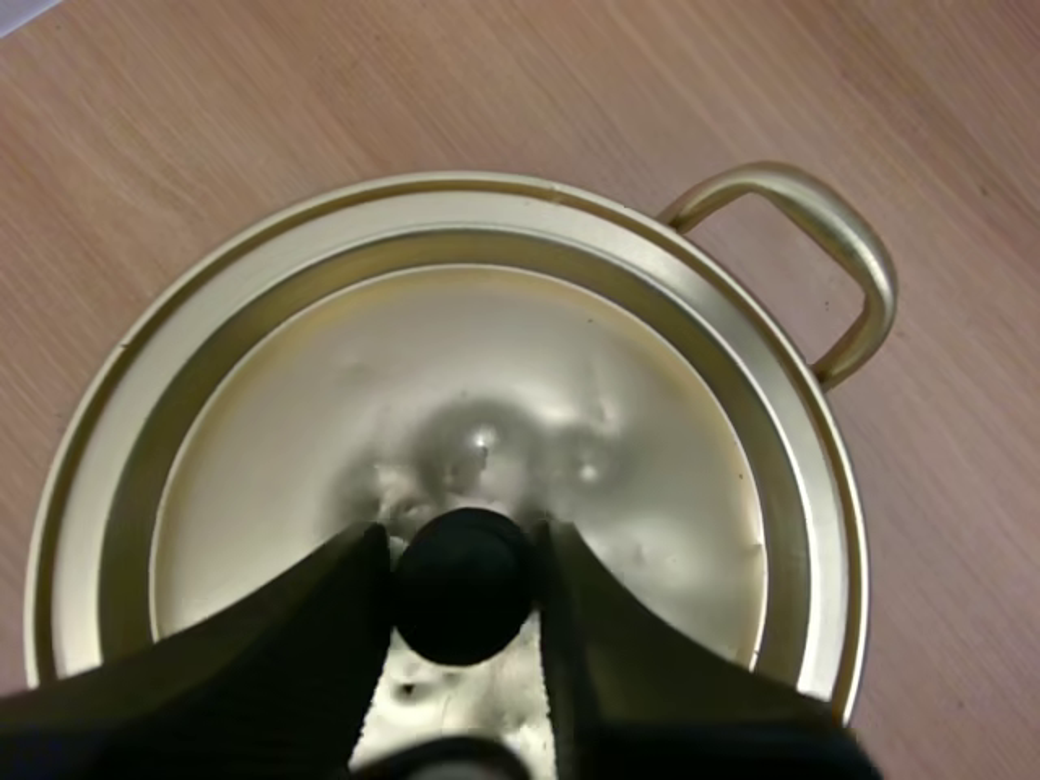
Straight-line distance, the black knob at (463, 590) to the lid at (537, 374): 2.0 inches.
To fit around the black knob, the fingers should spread 1.0 inches.
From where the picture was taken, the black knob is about 4.4 inches away.
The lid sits 5.6 inches from the camera.
